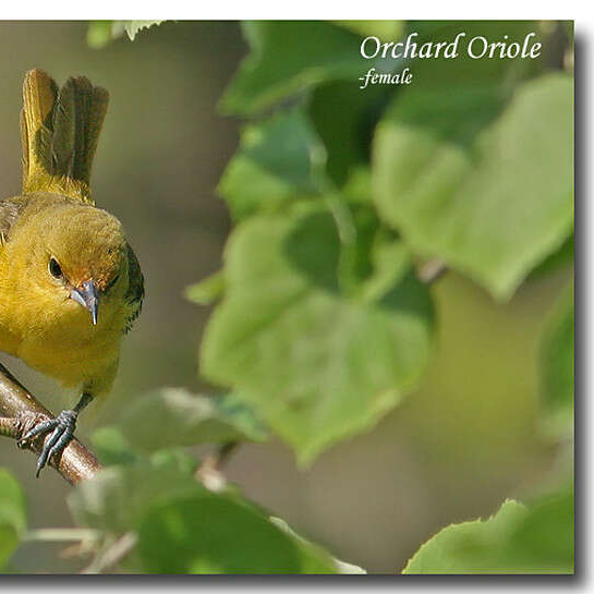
The yellow bird at (46, 259) sits 0.48 metres from the camera.
Measured in 3D, the distance from the yellow bird at (46, 259) to pixel (534, 157) is 0.24 metres.
Along the camera's viewing axis, pixel (288, 314) is 0.27 metres out.
Out of pixel (148, 179) and pixel (325, 208), the one further from the camera is pixel (148, 179).
Seen from the camera, pixel (534, 157) lies at a depth of 0.26 metres.
The actual distance between pixel (288, 314) and pixel (325, 208) is close to 0.02 metres.
